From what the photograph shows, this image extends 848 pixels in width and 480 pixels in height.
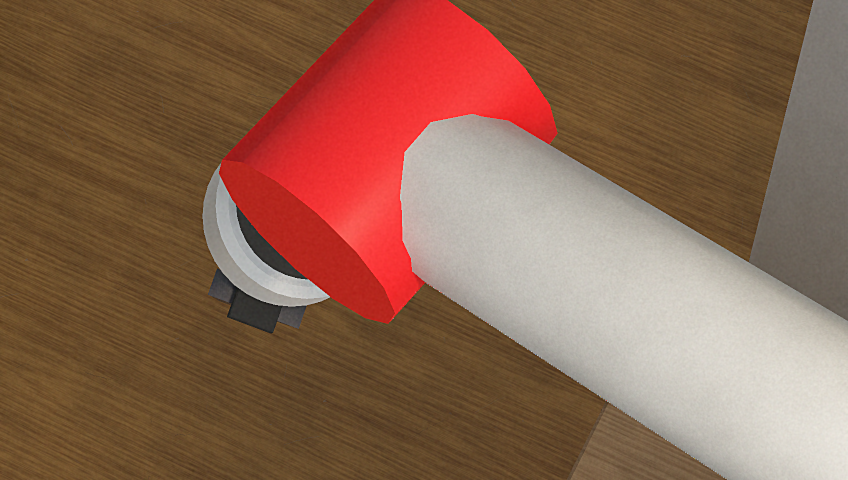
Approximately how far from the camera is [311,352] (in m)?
2.174

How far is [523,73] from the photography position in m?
0.848

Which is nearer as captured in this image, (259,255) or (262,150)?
(262,150)

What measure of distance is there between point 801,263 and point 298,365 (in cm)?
49.2

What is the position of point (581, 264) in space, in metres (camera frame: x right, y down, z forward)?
(0.051, 0.008, 0.790)

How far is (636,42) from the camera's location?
228.0cm

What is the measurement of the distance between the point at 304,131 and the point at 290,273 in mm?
158

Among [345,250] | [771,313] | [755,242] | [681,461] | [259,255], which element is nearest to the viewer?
[771,313]

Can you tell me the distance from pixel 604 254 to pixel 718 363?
5.6 cm

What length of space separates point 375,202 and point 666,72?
146.7 cm

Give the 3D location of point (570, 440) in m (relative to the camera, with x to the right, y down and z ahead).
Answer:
(0.129, 0.176, 2.135)

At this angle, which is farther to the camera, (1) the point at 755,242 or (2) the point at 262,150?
(1) the point at 755,242

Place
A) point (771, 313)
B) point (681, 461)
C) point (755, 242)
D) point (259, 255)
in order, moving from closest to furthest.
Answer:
point (771, 313)
point (259, 255)
point (681, 461)
point (755, 242)

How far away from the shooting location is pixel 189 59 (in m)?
2.289

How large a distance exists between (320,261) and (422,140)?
0.214 ft

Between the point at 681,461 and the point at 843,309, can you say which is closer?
the point at 681,461

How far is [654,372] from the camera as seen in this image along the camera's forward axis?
2.535 ft

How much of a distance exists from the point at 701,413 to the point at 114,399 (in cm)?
144.8

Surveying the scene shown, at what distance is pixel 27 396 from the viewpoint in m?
2.166

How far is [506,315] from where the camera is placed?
81.3cm

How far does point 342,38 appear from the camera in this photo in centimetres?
86.7

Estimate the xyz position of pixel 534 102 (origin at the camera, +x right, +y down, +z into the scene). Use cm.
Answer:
(3.9, -4.8, 85.4)

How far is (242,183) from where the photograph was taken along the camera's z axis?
859mm
